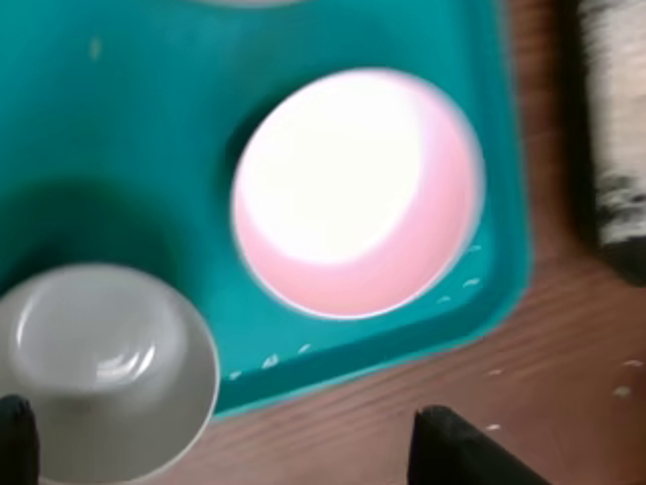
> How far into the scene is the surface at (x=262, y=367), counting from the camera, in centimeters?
~37.7 cm.
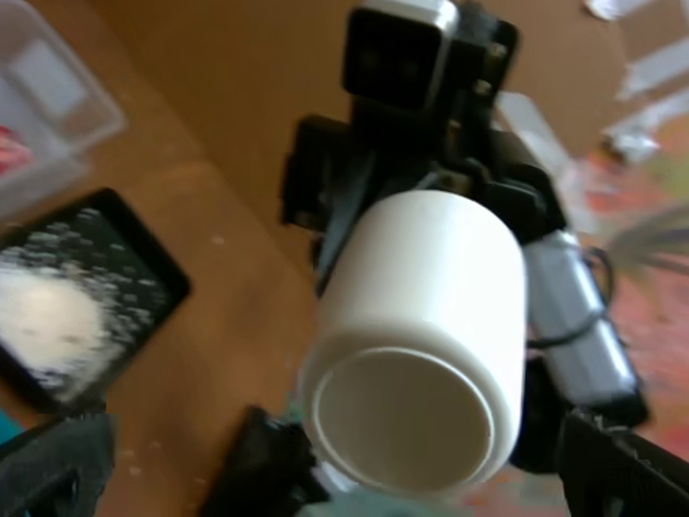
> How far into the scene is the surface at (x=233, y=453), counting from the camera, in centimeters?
~62.4 cm.
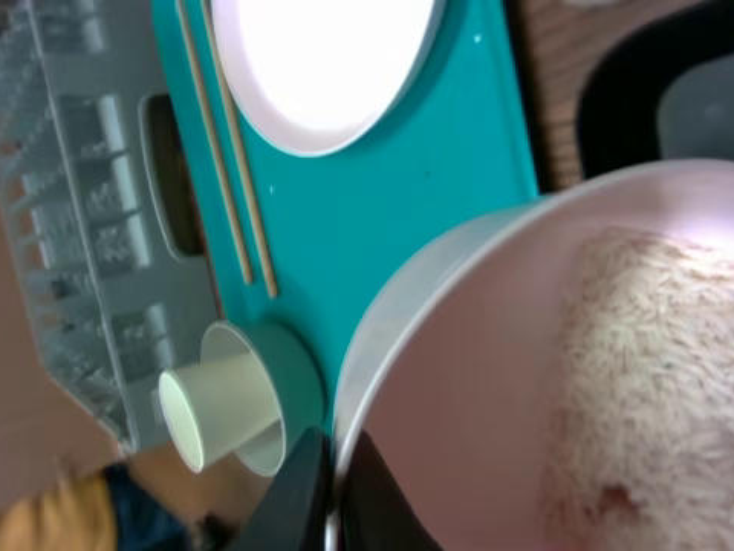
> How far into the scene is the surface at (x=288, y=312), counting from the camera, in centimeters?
~37.7 cm.
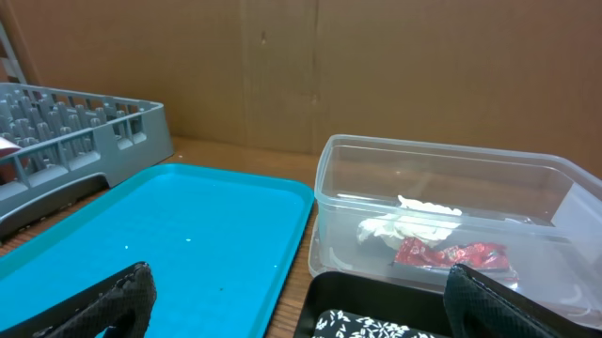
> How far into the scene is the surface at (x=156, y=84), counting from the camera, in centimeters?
~68.5 cm.
